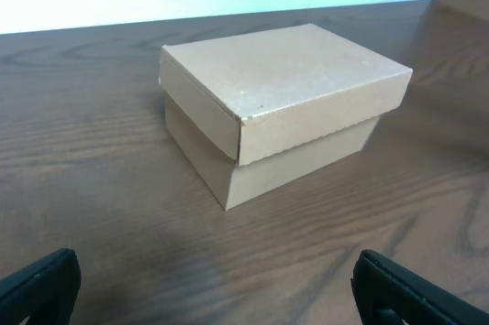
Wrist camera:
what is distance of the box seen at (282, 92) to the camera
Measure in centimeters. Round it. 23 cm.
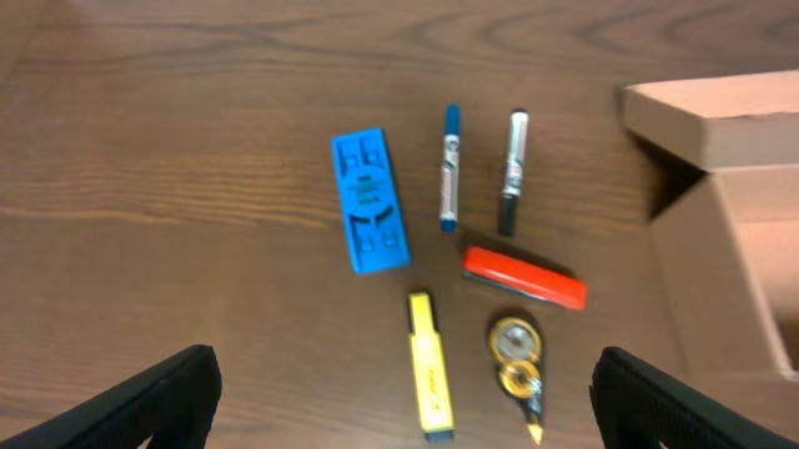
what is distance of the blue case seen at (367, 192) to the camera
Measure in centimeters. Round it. 38 cm.
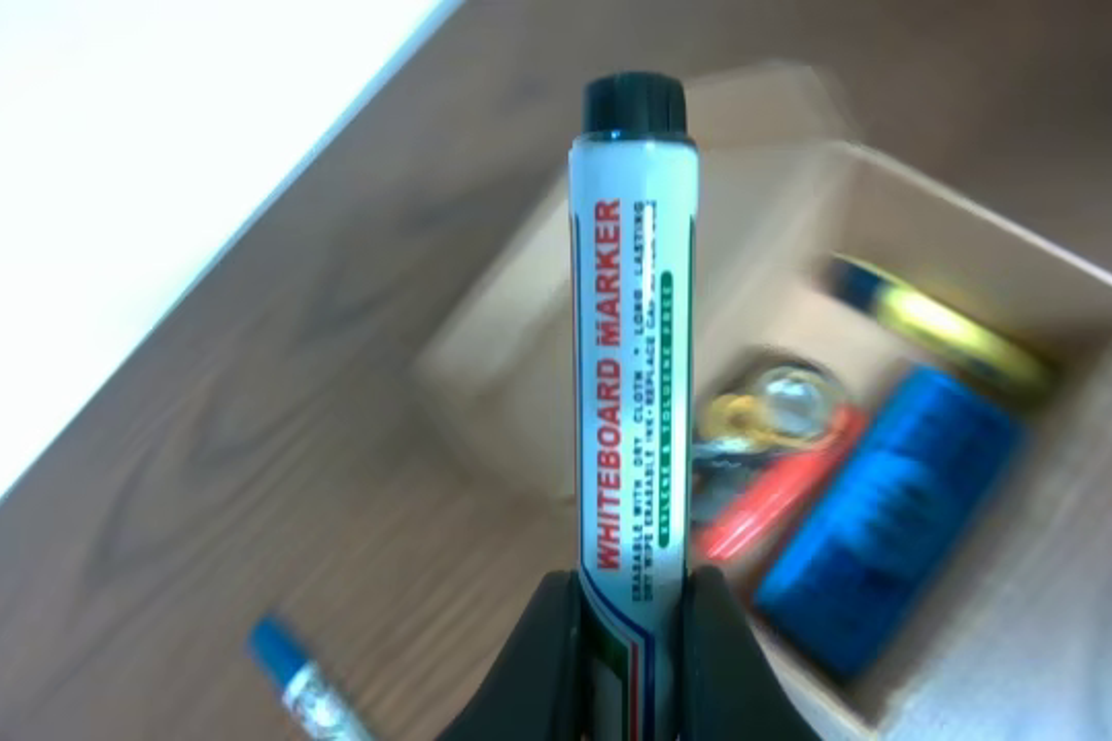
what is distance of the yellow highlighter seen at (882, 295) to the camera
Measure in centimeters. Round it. 34 cm.
